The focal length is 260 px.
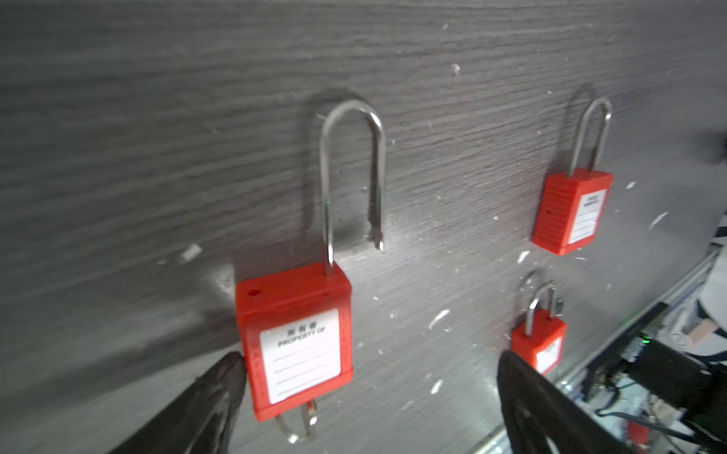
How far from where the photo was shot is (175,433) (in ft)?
0.22

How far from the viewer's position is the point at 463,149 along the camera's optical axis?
4.95 inches

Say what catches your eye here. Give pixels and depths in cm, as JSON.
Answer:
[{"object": "small silver key", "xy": [301, 425], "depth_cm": 14.1}]

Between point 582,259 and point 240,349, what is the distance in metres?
0.27

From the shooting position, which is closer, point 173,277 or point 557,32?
point 173,277

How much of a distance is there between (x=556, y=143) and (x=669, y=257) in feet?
1.21

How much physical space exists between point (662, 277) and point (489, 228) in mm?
419

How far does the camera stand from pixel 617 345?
351 mm

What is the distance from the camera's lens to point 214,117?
7.8 centimetres

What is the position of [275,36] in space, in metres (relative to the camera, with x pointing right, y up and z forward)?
(-0.026, 0.054, 0.078)

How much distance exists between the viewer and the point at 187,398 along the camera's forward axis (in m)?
0.07

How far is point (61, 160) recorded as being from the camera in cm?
6.8

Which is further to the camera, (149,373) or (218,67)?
(149,373)

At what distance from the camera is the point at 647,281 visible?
0.34 meters

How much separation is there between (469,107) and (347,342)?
0.357ft

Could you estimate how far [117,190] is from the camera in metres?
0.07

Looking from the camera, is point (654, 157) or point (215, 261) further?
point (654, 157)

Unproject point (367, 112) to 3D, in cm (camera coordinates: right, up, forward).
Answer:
(0.2, 4.1, 9.8)
